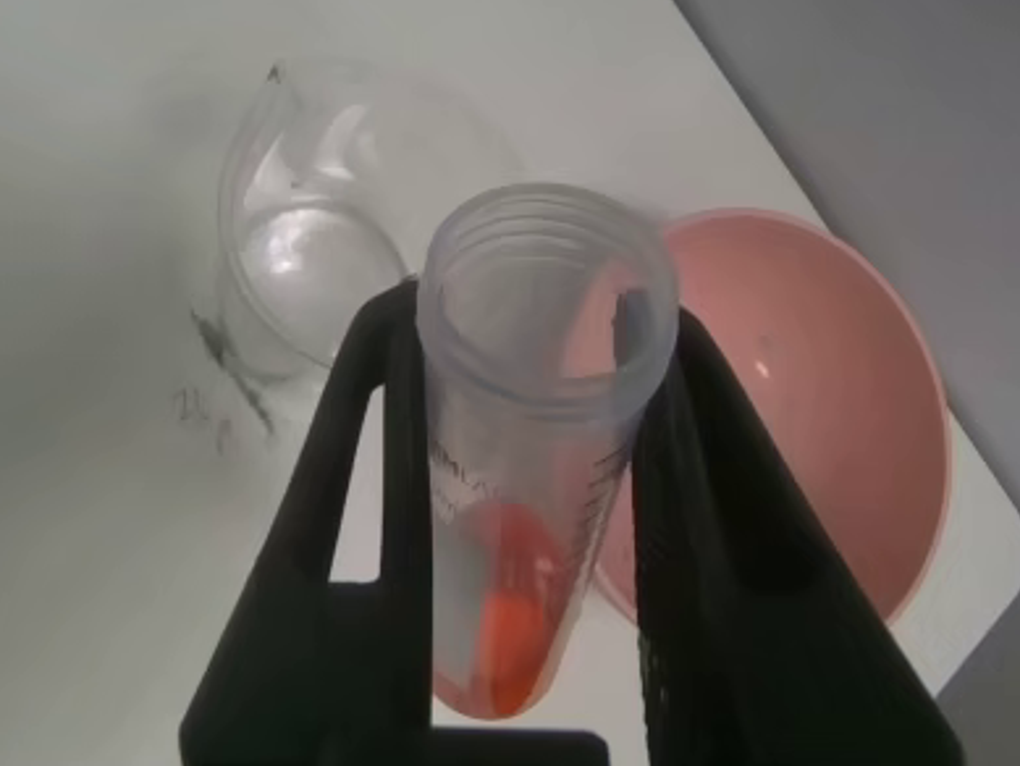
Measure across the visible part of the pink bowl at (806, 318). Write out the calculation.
Physical span ≈ 13.0 cm
Edge pixels: (734, 210), (937, 534)
Span in pixels = sqrt((937 - 734)^2 + (534 - 210)^2) = 382 px
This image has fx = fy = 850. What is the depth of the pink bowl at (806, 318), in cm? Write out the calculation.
Distance from the camera = focal length * physical span / span in pixels = 850 * 13.0 / 382 = 28.9 cm
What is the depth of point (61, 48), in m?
0.291
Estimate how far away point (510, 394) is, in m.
0.102
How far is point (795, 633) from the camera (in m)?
0.073
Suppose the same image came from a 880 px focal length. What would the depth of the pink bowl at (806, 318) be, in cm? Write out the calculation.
Distance from the camera = focal length * physical span / span in pixels = 880 * 13.0 / 382 = 29.9 cm
